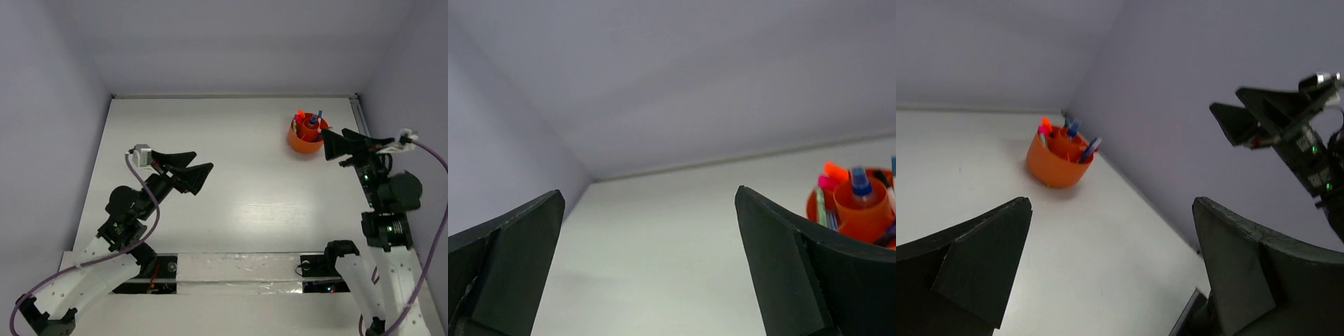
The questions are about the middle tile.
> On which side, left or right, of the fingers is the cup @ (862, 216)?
right
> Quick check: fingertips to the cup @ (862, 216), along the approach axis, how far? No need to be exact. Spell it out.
ten centimetres
